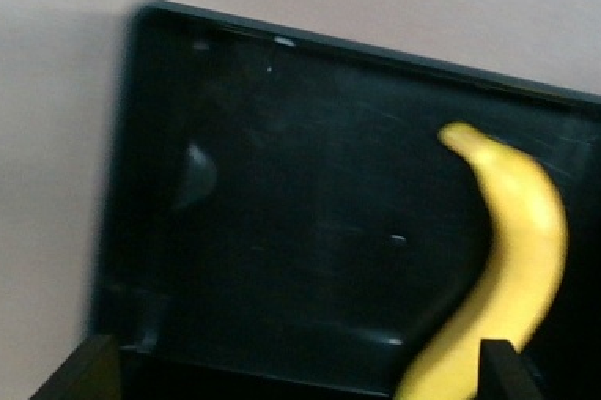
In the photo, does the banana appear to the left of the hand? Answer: no
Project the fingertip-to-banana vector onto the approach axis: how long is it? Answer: 0.189 m
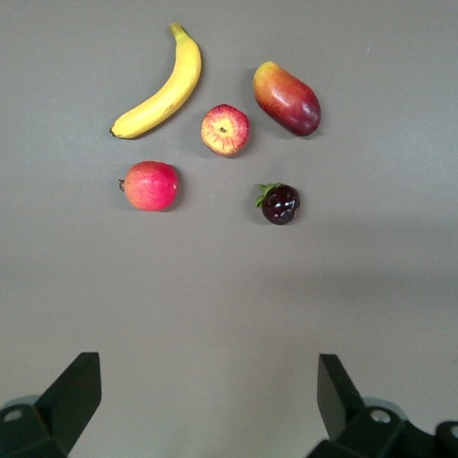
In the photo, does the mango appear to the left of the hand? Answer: no
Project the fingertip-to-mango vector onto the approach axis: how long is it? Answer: 0.372 m
